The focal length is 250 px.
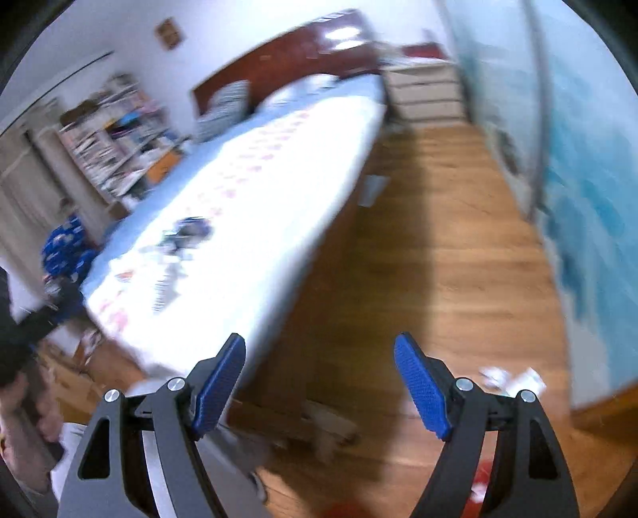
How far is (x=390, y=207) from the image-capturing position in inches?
42.01

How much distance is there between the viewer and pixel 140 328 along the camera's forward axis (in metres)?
0.30

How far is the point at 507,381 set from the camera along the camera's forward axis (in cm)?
47.3

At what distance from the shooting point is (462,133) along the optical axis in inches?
50.23

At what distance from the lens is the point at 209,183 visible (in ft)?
2.67

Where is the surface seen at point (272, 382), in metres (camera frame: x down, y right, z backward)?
(0.154, -0.066, -0.317)

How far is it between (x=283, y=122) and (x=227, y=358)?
1.14m

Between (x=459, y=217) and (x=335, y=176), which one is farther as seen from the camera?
(x=459, y=217)

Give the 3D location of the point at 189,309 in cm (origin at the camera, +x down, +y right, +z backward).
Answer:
(4.9, -18.0, -30.2)

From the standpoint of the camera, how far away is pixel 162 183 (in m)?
1.56

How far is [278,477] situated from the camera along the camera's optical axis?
54.4cm

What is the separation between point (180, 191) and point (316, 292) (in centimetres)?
99.5

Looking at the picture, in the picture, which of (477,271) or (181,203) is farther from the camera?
(181,203)

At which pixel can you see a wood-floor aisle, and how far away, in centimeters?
[459,239], 81.8 centimeters

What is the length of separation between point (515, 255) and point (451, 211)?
1.126 feet

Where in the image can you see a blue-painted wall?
(590, 179)

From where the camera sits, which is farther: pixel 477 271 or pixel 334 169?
pixel 477 271

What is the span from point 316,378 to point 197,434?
2.354 feet

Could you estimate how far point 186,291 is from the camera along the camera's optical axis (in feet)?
1.08
